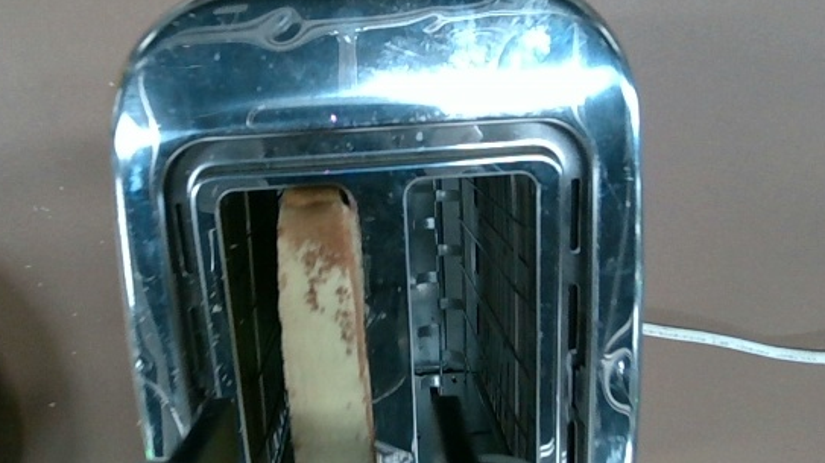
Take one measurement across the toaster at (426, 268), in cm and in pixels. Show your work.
Actual size: about 14.5 cm
Edge pixels: (122, 268), (640, 268)
Size in pixels = 640 - 122 = 518 px
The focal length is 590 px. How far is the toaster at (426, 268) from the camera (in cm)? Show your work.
Depth = focal length * actual size / size in pixels = 590 * 14.5 / 518 = 16.5 cm
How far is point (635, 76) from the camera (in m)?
0.33
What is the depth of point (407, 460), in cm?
17.5
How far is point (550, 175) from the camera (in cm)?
16.0
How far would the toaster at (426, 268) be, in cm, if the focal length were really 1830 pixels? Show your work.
Depth = focal length * actual size / size in pixels = 1830 * 14.5 / 518 = 51.2 cm
